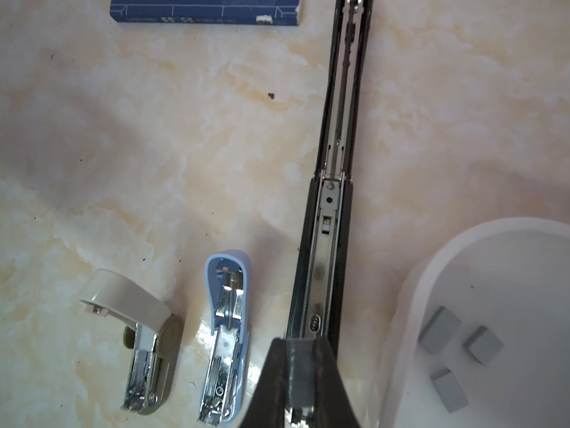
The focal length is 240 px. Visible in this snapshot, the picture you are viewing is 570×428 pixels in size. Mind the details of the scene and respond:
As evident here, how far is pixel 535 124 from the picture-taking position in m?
0.163

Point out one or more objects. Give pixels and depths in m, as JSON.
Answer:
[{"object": "staple strip", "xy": [299, 373], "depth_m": 0.089}, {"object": "white tray", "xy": [419, 289], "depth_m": 0.101}, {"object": "blue small stapler", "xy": [223, 334], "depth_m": 0.163}, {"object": "long black stapler", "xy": [327, 259], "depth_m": 0.148}]

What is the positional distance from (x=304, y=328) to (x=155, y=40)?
0.897 feet

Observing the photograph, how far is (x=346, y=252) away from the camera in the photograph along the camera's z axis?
15.0 centimetres

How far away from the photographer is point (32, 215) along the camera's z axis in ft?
0.740

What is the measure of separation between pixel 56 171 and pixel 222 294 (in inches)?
7.85

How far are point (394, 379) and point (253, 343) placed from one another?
105mm

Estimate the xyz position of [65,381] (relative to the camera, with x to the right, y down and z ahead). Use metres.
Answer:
(-0.170, 0.122, 0.194)

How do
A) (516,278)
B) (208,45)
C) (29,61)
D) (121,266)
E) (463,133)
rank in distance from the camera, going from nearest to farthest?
(516,278) < (463,133) < (121,266) < (208,45) < (29,61)

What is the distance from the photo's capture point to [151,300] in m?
0.152

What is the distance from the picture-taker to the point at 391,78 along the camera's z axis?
0.616 feet

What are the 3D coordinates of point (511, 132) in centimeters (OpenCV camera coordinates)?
(16.4, -5.5, 16.5)

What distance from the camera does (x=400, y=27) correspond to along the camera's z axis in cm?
19.4

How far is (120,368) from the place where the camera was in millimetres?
188

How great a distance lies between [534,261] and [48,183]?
390mm

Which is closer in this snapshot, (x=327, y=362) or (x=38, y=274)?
(x=327, y=362)

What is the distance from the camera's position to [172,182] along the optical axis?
0.207 m

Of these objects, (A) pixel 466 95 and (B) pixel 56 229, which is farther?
(B) pixel 56 229
